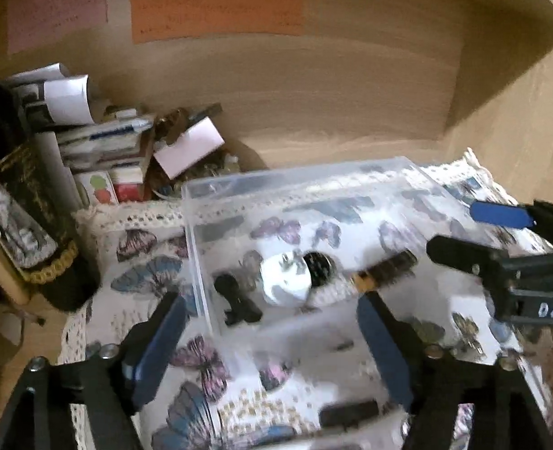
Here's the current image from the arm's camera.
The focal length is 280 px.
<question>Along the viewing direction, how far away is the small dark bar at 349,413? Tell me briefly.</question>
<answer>Approximately 161 millimetres.</answer>
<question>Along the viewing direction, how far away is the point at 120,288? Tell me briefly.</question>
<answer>Approximately 222 millimetres.</answer>
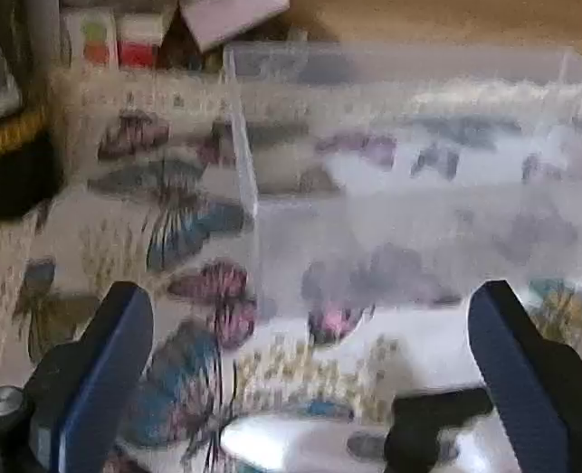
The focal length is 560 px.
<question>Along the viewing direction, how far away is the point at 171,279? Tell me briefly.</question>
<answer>Approximately 276 millimetres.</answer>
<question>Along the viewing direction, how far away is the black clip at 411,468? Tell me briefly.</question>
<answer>Approximately 181 millimetres.</answer>
